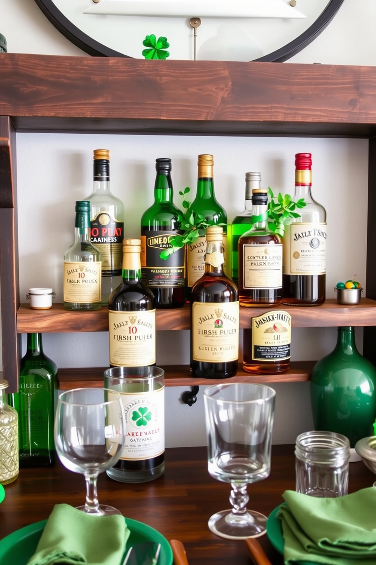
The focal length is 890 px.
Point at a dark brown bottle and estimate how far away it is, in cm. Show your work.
Position in the image: (304, 245)
Opposite edges: (304, 305), (306, 153)
Span in pixels = √((306 - 304)² + (305 - 153)²) = 152 px
True span ≈ 28.1 cm
Distance from the camera = focal length × true span / span in pixels = 890 × 28.1 / 152 = 164.5 cm
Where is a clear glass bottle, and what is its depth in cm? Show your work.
Position in the image: (106, 223)
Opposite edges: (100, 149), (107, 304)
Span in pixels = √((107 - 100)² + (304 - 149)²) = 155 px
True span ≈ 28.3 cm
Distance from the camera = focal length × true span / span in pixels = 890 × 28.3 / 155 = 162.5 cm
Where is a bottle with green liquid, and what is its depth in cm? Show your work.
Position in the image: (36, 406)
Opposite edges: (35, 333), (36, 465)
Span in pixels = √((36 - 35)² + (465 - 333)²) = 132 px
True span ≈ 23.6 cm
Distance from the camera = focal length × true span / span in pixels = 890 × 23.6 / 132 = 159.1 cm
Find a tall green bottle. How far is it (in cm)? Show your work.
Position in the image: (159, 242)
Opposite edges: (159, 159), (165, 307)
Span in pixels = √((165 - 159)² + (307 - 159)²) = 148 px
True span ≈ 26.7 cm
Distance from the camera = focal length × true span / span in pixels = 890 × 26.7 / 148 = 160.6 cm
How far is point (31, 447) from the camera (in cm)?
159.8
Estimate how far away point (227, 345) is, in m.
1.558
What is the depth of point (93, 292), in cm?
158.9
